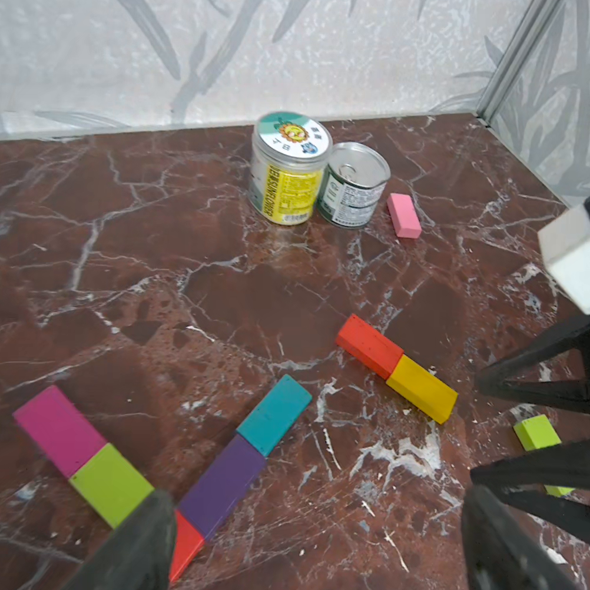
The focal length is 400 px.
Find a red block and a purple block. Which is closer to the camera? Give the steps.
Red block: pixel (365, 342), depth ~ 37.2 cm
Purple block: pixel (220, 487), depth ~ 27.2 cm
Comparison: 27.2 < 37.2
Closer: purple block
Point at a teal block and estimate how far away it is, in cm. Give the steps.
Position in the image: (267, 424)
Opposite edges: (251, 444), (300, 385)
Apparent span = sqrt((300 - 251)**2 + (444 - 385)**2) = 77 px
True span ~ 5.8 cm
Depth = focal length * true span / apparent span = 400 * 5.8 / 77 = 30.1 cm
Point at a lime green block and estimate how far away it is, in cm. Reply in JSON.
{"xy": [114, 487], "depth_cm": 25.7}
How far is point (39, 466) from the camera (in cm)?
26.7
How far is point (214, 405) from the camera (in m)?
0.318
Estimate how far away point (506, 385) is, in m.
0.245
